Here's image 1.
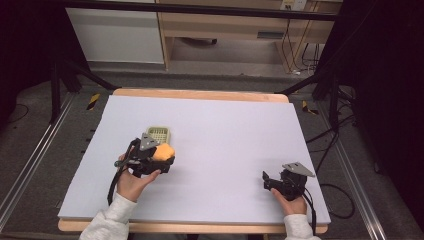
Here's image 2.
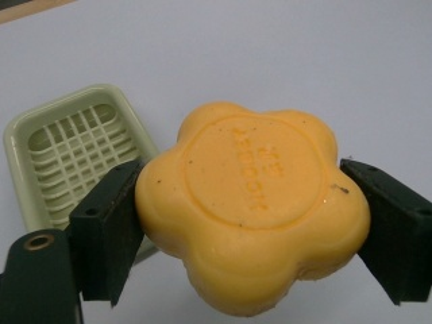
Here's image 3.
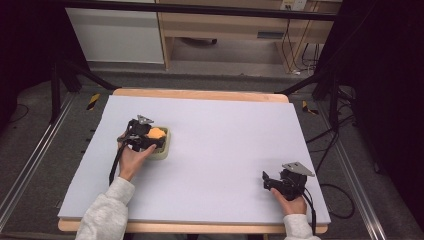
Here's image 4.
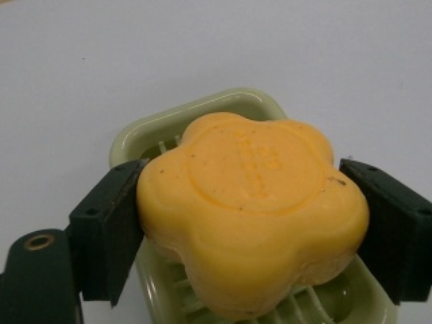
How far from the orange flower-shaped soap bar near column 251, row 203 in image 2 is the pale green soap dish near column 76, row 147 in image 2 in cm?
The distance is about 17.5 centimetres.
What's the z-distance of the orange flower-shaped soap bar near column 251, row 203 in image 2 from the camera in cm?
The orange flower-shaped soap bar near column 251, row 203 in image 2 sits about 6.8 centimetres away.
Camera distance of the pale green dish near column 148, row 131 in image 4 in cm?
Roughly 14.0 centimetres.
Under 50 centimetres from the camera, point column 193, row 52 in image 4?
Yes
